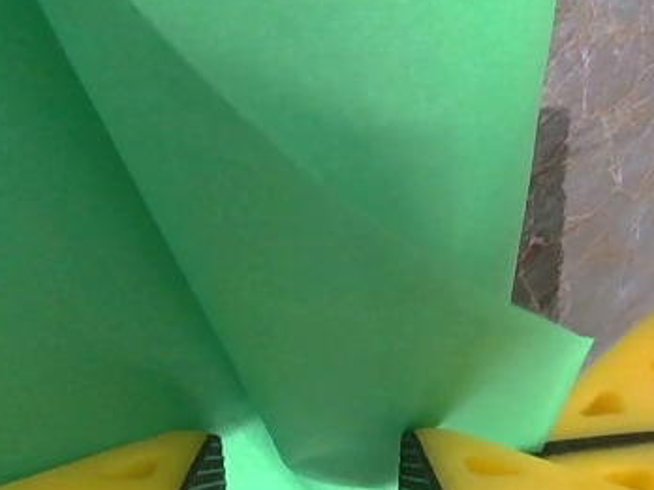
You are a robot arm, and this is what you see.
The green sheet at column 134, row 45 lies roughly 5.6 cm from the fingertips.
